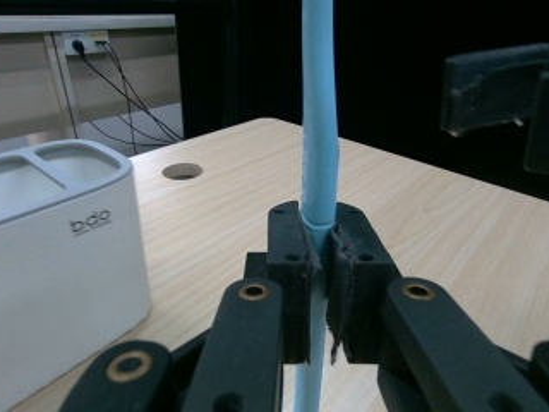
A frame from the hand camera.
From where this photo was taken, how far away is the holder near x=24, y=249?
170 mm from the camera.

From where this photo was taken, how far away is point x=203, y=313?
265 mm from the camera.

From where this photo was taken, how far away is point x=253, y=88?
1426 mm from the camera.

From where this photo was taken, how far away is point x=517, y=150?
853 mm from the camera.

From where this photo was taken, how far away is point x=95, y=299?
212 mm from the camera.

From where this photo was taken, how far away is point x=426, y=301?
67 mm from the camera.

